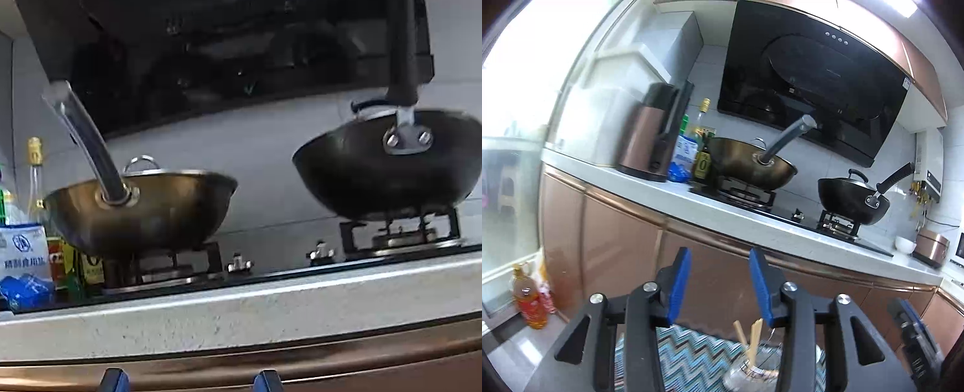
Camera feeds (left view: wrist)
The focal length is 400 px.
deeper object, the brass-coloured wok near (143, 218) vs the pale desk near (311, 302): The brass-coloured wok
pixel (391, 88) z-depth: 431 mm
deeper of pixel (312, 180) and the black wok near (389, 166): Pixel (312, 180)
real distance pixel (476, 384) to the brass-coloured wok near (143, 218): 479 mm
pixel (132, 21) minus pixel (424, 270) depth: 466 mm
